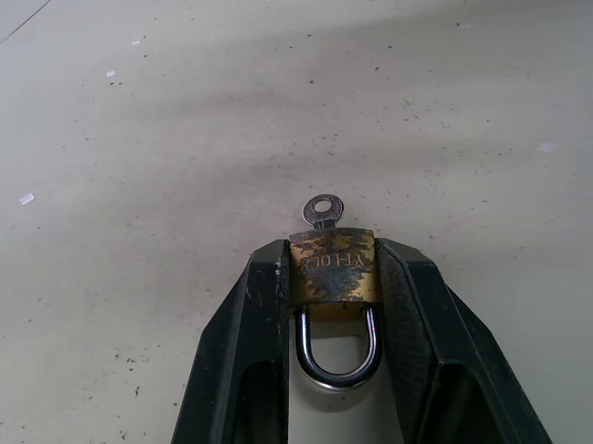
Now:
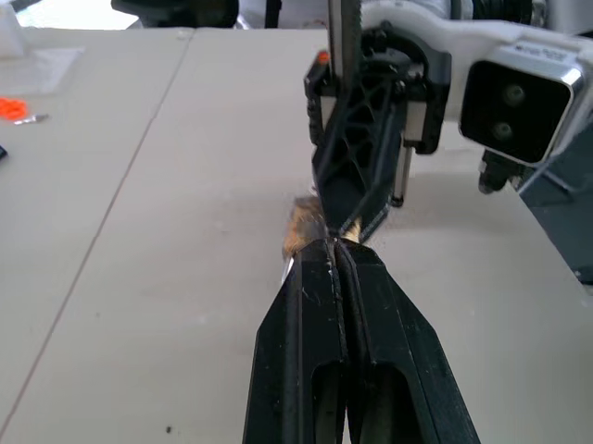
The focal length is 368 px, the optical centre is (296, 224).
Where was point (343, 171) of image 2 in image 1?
moved
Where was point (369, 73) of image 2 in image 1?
moved
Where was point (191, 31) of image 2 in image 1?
out of view
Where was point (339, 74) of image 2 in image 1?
moved
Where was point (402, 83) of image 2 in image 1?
moved
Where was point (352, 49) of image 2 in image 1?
moved
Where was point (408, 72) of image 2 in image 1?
moved
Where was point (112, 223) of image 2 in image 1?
out of view
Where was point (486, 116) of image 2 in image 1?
out of view
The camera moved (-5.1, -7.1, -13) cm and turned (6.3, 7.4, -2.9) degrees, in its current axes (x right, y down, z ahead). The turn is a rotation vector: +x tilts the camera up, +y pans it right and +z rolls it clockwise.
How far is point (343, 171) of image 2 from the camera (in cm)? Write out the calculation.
Match in image 1: it moved, so can't triangulate
Depth ~ 11.9 cm
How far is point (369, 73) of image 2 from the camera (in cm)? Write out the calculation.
Match in image 1: it moved, so can't triangulate
Depth ~ 14.3 cm
